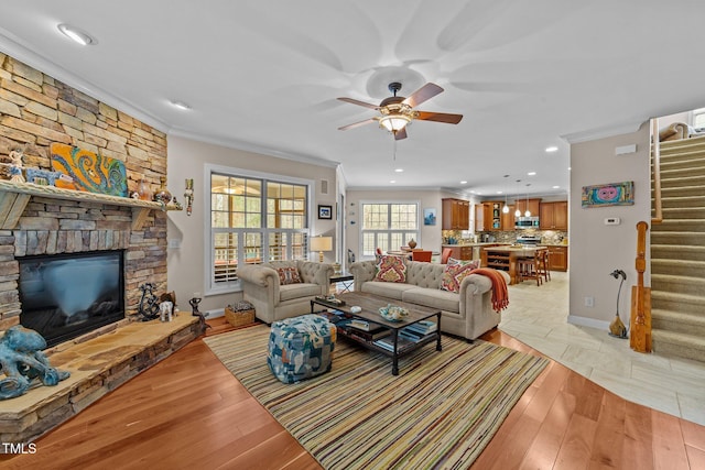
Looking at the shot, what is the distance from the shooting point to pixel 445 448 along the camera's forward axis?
1733 millimetres

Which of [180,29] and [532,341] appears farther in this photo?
[532,341]

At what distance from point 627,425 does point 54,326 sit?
4.48 metres

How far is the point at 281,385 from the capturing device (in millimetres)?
2404

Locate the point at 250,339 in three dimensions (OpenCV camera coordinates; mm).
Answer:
(-1191, 1223, 3396)

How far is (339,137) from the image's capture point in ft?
13.3

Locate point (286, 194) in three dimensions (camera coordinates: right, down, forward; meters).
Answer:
(-1.14, -0.71, 5.05)

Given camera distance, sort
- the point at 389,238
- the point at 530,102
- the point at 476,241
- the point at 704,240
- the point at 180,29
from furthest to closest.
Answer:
the point at 476,241, the point at 389,238, the point at 704,240, the point at 530,102, the point at 180,29

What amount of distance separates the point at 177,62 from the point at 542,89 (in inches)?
124

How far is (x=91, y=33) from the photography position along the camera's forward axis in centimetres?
196

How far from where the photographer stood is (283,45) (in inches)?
80.6

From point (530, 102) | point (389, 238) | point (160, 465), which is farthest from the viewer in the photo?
point (389, 238)

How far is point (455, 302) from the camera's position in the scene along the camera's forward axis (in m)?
3.45

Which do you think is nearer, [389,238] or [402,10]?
[402,10]

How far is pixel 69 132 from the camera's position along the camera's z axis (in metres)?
2.61

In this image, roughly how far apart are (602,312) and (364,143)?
393 cm

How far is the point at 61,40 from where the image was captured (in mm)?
2045

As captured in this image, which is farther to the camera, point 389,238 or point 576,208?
point 389,238

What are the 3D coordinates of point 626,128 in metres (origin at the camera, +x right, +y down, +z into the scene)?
(3.33, -1.30, 3.53)

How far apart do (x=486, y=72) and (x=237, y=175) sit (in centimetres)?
355

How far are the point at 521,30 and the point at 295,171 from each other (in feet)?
12.6

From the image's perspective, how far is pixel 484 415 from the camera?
204cm

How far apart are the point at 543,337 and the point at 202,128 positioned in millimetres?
5011
